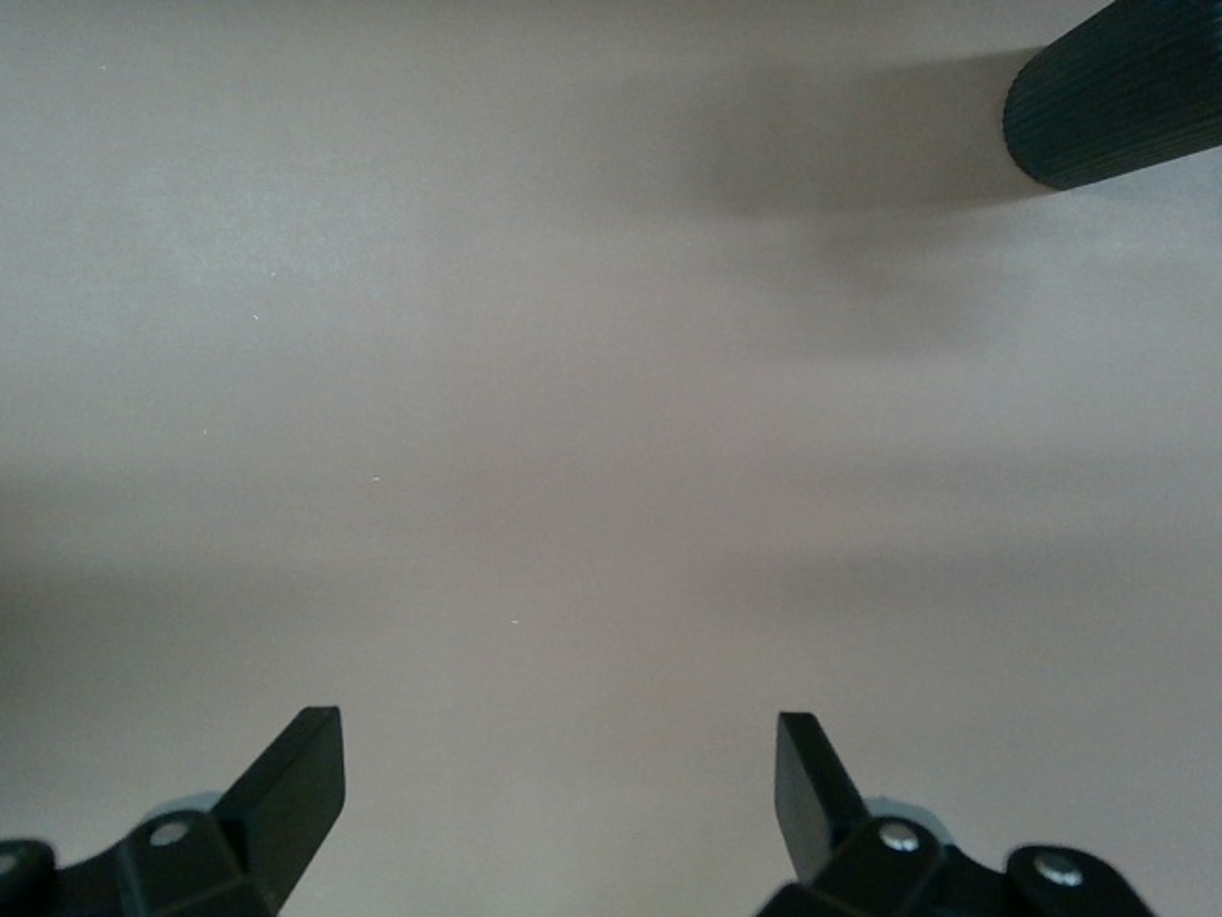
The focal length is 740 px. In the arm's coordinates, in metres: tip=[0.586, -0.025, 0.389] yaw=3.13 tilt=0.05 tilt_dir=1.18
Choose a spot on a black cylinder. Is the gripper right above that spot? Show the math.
Black cylinder: at (1121, 96)
Spot straight below the gripper: (605, 457)
Offset right in the picture ≈ 0.274 m
Offset up in the picture ≈ 0.207 m
Picture right, in the arm's axes = (cos(yaw), sin(yaw)) = (cos(3.13), sin(3.13)) = (-1.000, 0.012)
Picture up, in the arm's axes = (-sin(yaw), cos(yaw)) = (-0.012, -1.000)
Move = offset right × picture right + offset up × picture up = 0.274 × (-1.000, 0.012) + 0.207 × (-0.012, -1.000) = (-0.276, -0.204) m
Goal = tip + move = (0.586, -0.025) + (-0.276, -0.204) = (0.310, -0.229) m
Distance to move = √((-0.276)² + (-0.204)²) = 0.343 m
Lined up (within 0.02 m)? 0.343 ≥ 0.02, so no
